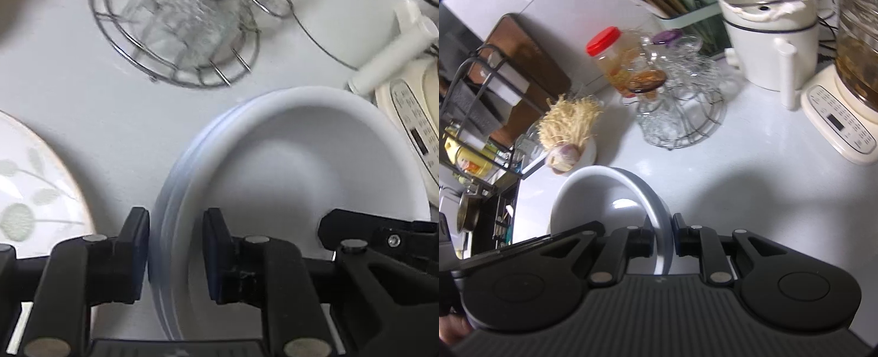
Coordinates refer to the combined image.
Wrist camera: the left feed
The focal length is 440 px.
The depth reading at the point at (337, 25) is 17.2 inches.
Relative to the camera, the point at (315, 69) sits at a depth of 17.8 inches.
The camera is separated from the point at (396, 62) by 15.3 inches.
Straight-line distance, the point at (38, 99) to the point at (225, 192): 7.1 inches.
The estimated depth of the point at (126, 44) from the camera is 13.7 inches.
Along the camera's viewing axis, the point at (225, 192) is 7.6 inches out.
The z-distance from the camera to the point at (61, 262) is 3.6 inches.
